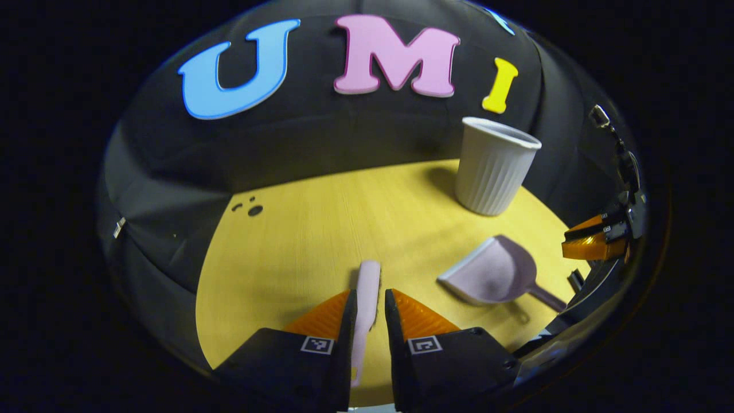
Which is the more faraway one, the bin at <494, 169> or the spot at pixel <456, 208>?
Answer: The spot at pixel <456, 208>.
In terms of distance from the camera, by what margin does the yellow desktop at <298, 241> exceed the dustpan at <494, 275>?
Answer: 11.1 cm.
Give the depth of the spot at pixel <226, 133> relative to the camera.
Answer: 34.9 cm.
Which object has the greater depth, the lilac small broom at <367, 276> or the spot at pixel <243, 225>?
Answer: The spot at pixel <243, 225>.
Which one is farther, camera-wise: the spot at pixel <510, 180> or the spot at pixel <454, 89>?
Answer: The spot at pixel <454, 89>.
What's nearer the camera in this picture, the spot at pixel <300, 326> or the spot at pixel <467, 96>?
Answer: The spot at pixel <300, 326>.
